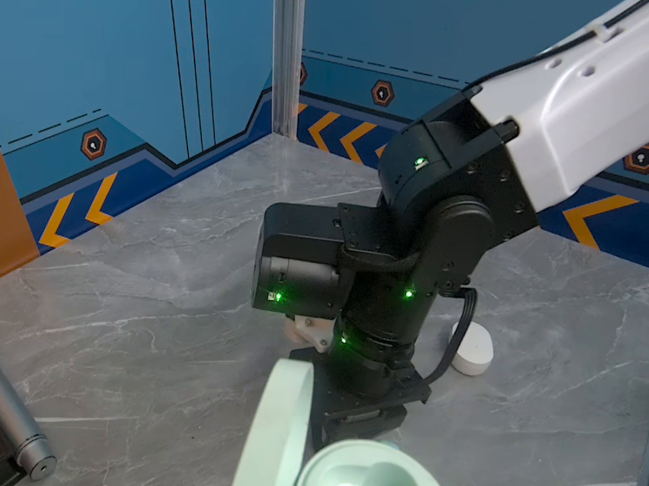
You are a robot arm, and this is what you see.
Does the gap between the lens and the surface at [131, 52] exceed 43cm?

Yes

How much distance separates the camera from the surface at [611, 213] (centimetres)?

Around 75.4cm

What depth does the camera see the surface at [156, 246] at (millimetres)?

Around 620mm

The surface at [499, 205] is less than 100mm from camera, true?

No

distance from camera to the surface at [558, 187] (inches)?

Around 9.8in

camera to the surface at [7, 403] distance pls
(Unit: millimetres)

Around 362mm

